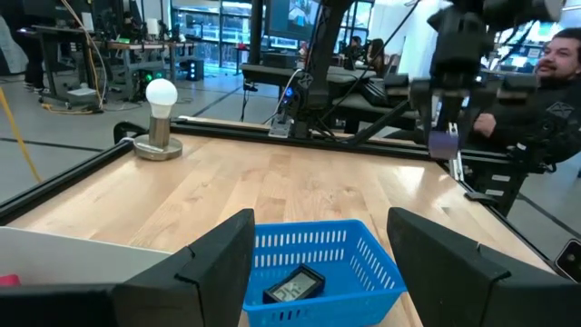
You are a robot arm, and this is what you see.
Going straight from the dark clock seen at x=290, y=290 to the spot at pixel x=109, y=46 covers 4.91 meters.
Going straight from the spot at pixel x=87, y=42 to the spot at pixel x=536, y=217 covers 5.32 meters.
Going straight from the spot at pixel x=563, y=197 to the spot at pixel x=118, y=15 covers 5.86 meters.
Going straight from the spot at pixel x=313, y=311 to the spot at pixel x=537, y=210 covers 3.09 meters.
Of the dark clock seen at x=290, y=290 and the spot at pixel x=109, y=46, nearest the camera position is the dark clock seen at x=290, y=290.
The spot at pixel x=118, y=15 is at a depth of 4.21 meters.
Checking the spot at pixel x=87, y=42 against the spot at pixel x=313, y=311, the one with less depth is the spot at pixel x=313, y=311.
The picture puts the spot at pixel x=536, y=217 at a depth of 2.39 meters.
